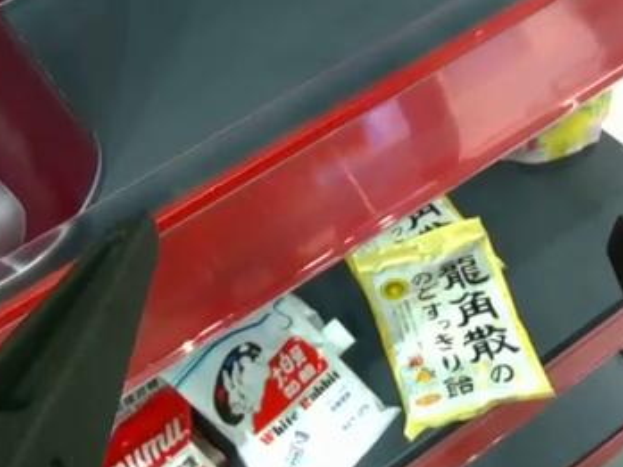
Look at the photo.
Out of pixel (434,400) and pixel (400,29), which one is the farther away?
pixel (434,400)
Not the pixel distance, the real one: how far is pixel (416,116) from pixel (429,50) (cm)? Leave out the unit.
1.8
What's the camera's distance to pixel (450,387) (cm)? Leave out the unit.
48.8
I'd like the distance from the camera to pixel (429,50). (in cm) Leave out the unit.
16.0
What's the camera's distance to pixel (416,116) (cm)? Leave out the unit.
16.3
Work out which of pixel (33,77) and pixel (170,106) is closer to the camera.
pixel (33,77)
